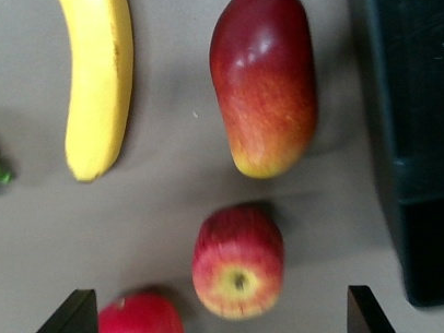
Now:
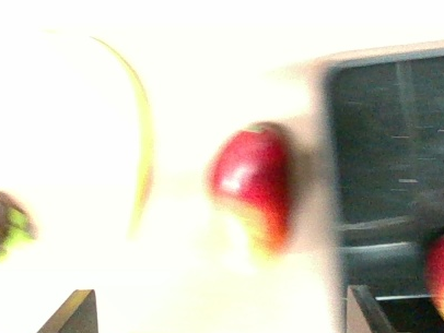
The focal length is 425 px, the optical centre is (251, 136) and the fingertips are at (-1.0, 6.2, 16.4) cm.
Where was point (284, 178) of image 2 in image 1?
[305, 44]
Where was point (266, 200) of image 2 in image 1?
[285, 72]
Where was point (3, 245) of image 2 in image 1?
out of view
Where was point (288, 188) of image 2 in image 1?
[310, 57]
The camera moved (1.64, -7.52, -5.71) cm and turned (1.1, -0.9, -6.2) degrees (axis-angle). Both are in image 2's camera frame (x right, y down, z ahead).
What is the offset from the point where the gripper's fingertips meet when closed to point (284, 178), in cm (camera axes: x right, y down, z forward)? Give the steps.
Match in image 1: (305, 44)
Lens distortion: small
Without the rotation = (305, 44) rotated by (-1.1, 0.9, 6.2) degrees = (321, 59)
Parallax in y = 59 - 178 = -119 px
Pixels from centre = 59 - 136 = -77 px
Depth = (focal length * move down - pixels from centre * move ahead) / parallax = (425 * (-7.52) - (-77) * (-5.71)) / (-119) = (-3196 - 439.67) / (-119) = -3635.67 / (-119) = 30.6 cm
Right of the camera = (x - centre x) * depth / focal length = (284 - 251) * 30.6 / 425 = 2.4 cm
Down from the camera = (y - centre y) * depth / focal length = (178 - 136) * 30.6 / 425 = 3.0 cm
From the fingertips = (right, down, depth) - fingertips = (2.4, 3.0, 30.6) - (-1.0, 6.2, 16.4) = (3.4, -3.2, 14.2) cm
Between the fingers? no
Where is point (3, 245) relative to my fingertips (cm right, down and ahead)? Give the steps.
Match in image 1: out of view, so can't triangulate
Estimated depth: about 34.5 cm
Right of the camera: about -20.3 cm
Down from the camera: about 8.9 cm
From the fingertips = (right, down, depth) - fingertips = (-20.3, 8.9, 34.5) - (-1.0, 6.2, 16.4) = (-19.3, 2.7, 18.1) cm
Between the fingers? no
